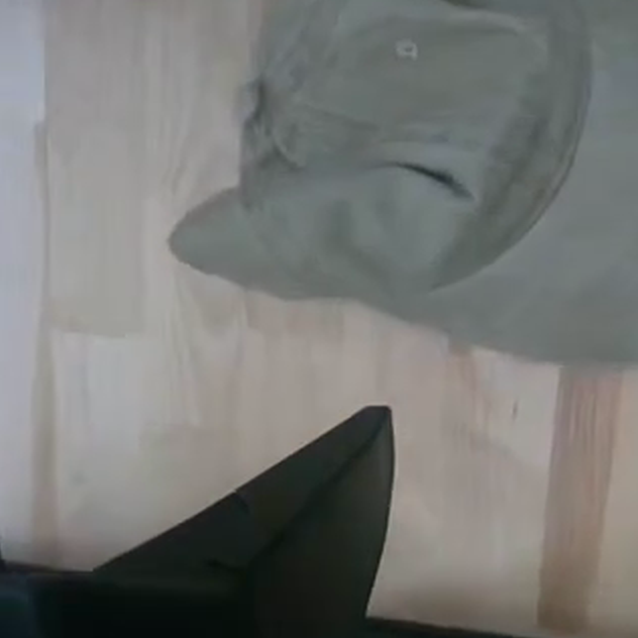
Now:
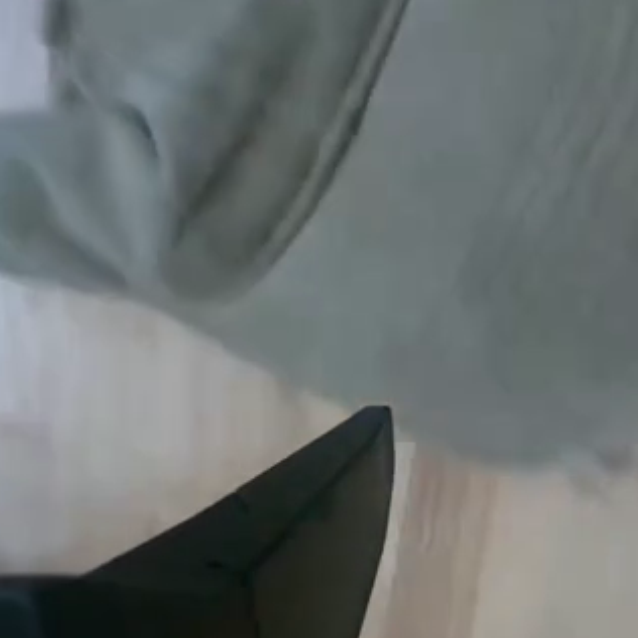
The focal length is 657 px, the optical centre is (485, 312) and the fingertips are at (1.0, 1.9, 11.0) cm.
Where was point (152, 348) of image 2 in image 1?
[338, 341]
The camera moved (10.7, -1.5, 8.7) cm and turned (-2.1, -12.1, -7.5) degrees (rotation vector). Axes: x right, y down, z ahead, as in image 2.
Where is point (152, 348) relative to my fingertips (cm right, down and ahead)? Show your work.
Same point in image 1: (338, 341)
Lens distortion: small
With the camera's turn undone = (338, 341) rotated by (2.1, 12.1, 7.5) degrees = (478, 306)
Shift in x = 478 − 152 = 326 px
Pixels from centre = 478 − 485 = -7 px
Depth = (focal length × move right − pixels from centre × move ahead) / shift = (657 × 10.7 − (-7) × 8.7) / 326 = (7029.9 − (-60.9)) / 326 = 7090.8 / 326 = 21.8 cm
Right of the camera = (x − centre x) × depth / focal length = (152 − 485) × 21.8 / 657 = -11.0 cm
Down from the camera = (y − centre y) × depth / focal length = (348 − 312) × 21.8 / 657 = 1.2 cm
Offset = (right, down, depth) − fingertips = (-11.0, 1.2, 21.8) − (1.0, 1.9, 11.0) = (-12.0, -0.7, 10.8) cm
Between the fingers? no
